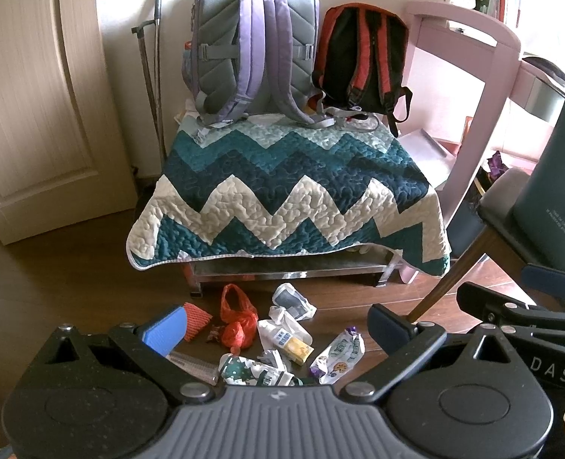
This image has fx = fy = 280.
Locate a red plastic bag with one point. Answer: (239, 324)
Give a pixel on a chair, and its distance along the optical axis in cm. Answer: (507, 214), 44.5 cm
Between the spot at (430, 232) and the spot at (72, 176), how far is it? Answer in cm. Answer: 116.7
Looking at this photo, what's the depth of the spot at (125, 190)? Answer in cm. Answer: 95.5
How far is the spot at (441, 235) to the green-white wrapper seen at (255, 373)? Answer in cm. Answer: 55.6
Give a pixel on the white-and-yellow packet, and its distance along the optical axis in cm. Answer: (286, 333), 67.4 cm
